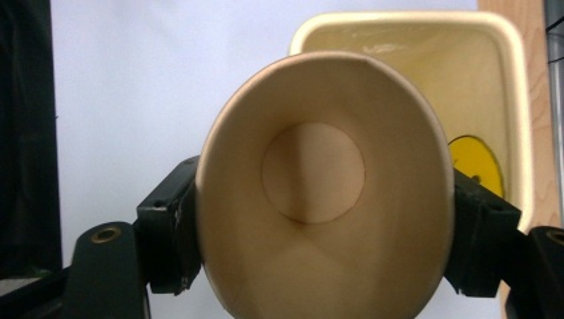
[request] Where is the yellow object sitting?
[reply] In the cream-colored bin
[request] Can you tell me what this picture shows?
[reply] A black gripper holds an empty tan cup above a white surface, with a cream-colored bin containing something yellow nearby.
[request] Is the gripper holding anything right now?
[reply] Yes, it is holding a tan cup between its black fingers.
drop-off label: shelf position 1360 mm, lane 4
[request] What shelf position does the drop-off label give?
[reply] 1360 mm
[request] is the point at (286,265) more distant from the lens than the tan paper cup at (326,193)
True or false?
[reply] False
